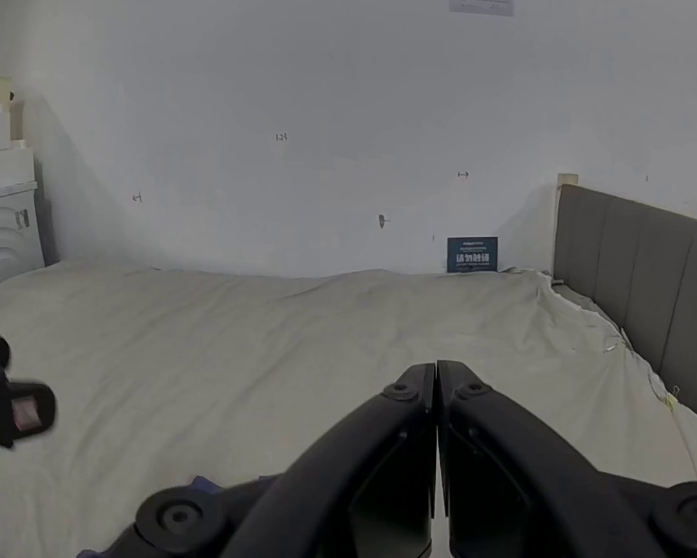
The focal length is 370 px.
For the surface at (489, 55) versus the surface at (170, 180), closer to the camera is the surface at (489, 55).
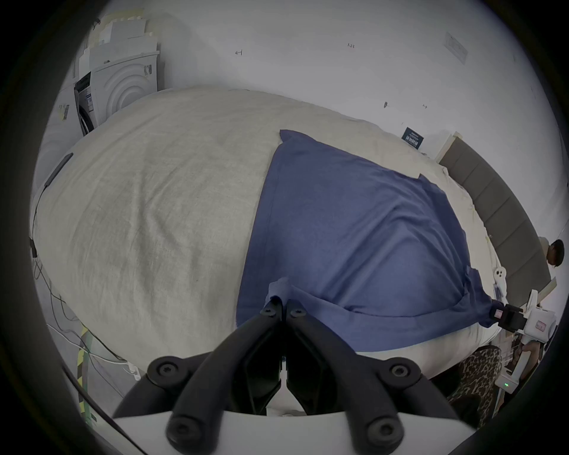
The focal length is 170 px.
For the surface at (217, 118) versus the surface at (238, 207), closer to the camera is the surface at (238, 207).
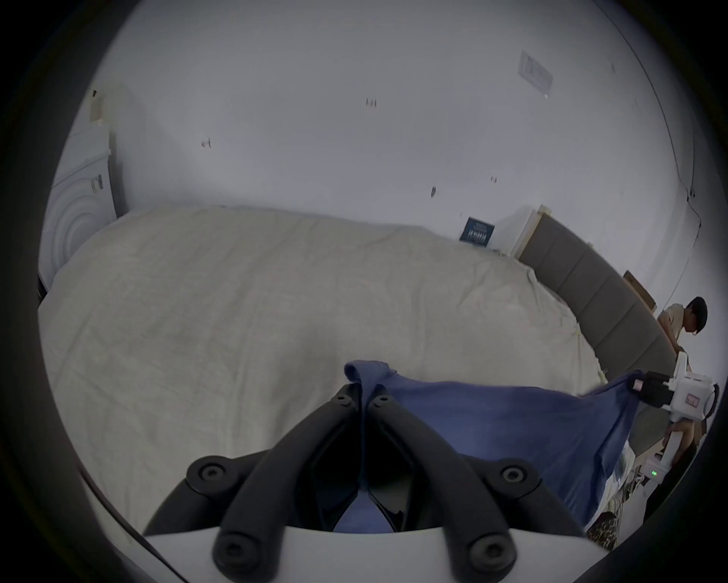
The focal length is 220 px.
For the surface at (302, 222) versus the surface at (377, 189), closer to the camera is the surface at (302, 222).
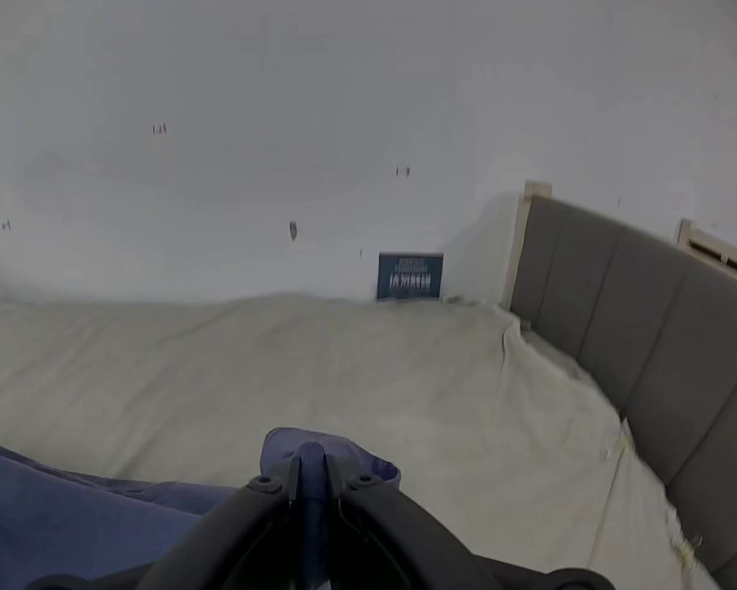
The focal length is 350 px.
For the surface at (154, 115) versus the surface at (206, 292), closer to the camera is the surface at (154, 115).
